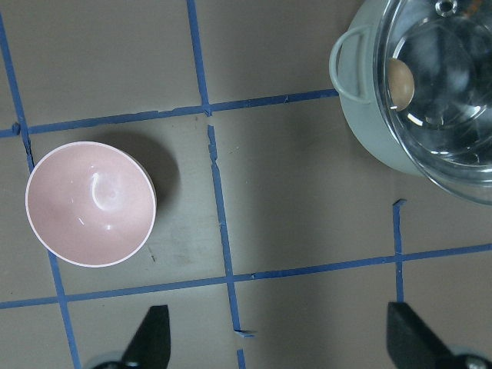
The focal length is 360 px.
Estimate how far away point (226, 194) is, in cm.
48.2
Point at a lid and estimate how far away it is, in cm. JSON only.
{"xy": [440, 38], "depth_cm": 41.3}
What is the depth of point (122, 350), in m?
0.52
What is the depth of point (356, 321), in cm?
51.7
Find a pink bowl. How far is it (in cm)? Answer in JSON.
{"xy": [91, 204], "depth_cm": 46.6}
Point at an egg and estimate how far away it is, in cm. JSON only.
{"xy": [400, 77], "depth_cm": 38.2}
